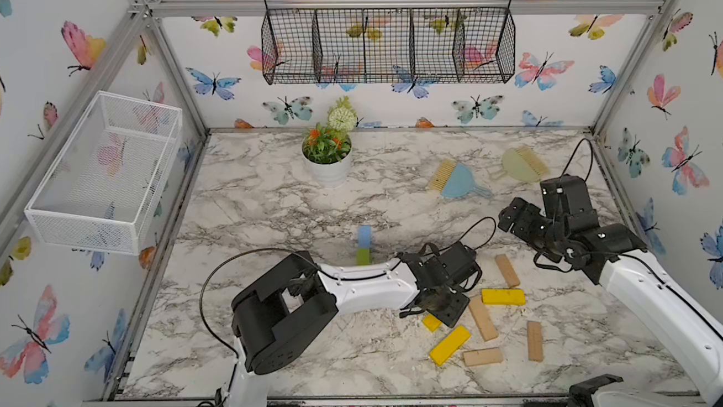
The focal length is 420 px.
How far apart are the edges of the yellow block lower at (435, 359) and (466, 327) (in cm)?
9.1
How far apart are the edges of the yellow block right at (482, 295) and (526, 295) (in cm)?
9.7
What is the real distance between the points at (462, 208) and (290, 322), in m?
0.67
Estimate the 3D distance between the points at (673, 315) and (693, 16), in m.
0.74
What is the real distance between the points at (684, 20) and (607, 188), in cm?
43.4
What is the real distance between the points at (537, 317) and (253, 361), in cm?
63.9
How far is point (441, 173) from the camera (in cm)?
112.7
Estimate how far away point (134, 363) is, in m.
0.84
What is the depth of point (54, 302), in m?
0.73
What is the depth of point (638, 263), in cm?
52.2
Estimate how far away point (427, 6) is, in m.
0.94
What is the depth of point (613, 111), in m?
1.19
